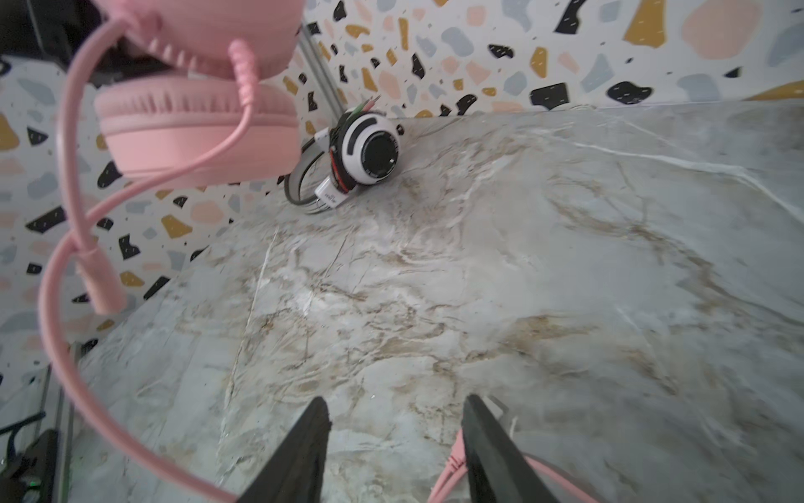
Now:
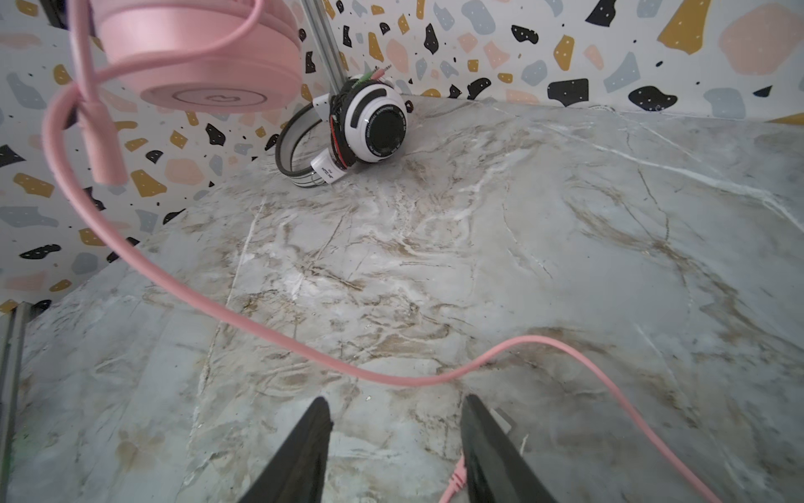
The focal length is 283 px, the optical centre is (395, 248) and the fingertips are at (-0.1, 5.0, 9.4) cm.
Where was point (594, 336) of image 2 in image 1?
[577, 319]
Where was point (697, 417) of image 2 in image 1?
[675, 385]
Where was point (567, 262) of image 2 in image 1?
[550, 254]
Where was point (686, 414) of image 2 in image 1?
[664, 383]
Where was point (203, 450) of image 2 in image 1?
[230, 456]
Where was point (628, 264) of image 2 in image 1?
[608, 250]
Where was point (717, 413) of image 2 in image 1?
[694, 379]
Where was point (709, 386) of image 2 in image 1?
[685, 355]
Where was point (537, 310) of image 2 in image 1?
[523, 301]
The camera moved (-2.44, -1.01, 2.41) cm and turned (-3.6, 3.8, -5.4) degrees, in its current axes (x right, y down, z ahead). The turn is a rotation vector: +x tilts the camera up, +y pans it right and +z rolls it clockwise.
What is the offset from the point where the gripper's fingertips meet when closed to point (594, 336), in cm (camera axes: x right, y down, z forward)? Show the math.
Same point in image 1: (577, 319)
Lens distortion: small
Corrected for the turn = (577, 319) rotated by (3.6, -3.8, 5.4) degrees = (543, 313)
Disparity in x = 543 − 594 = -51 px
Pixels from centre = 543 − 395 = 148 px
Depth = (focal length × move right − pixels from centre × move ahead) / disparity = (283 × (-2.44) − 148 × 2.41) / (-51) = (-690.52 − 356.68) / (-51) = -1047.2 / (-51) = 20.5 cm
Right of the camera ≈ 14.4 cm
Down from the camera ≈ 6.0 cm
Offset = (right, down, depth) − fingertips = (14.4, 6.0, 20.5) − (-0.1, 5.0, 9.4) = (14.5, 1.0, 11.1) cm
If I closed now, would that point be between the fingertips? no
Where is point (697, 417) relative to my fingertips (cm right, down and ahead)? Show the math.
Same point in image 1: (675, 385)
Lens distortion: small
Corrected for the turn = (675, 385) rotated by (3.6, -3.8, 5.4) degrees = (621, 379)
Disparity in x = 621 − 697 = -76 px
Pixels from centre = 621 − 395 = 226 px
Depth = (focal length × move right − pixels from centre × move ahead) / disparity = (283 × (-2.44) − 226 × 2.41) / (-76) = (-690.52 − 544.66) / (-76) = -1235.18 / (-76) = 16.3 cm
Right of the camera ≈ 17.4 cm
Down from the camera ≈ 9.1 cm
Offset = (right, down, depth) − fingertips = (17.4, 9.1, 16.3) − (-0.1, 5.0, 9.4) = (17.5, 4.1, 6.9) cm
If I closed now, would that point be between the fingertips? no
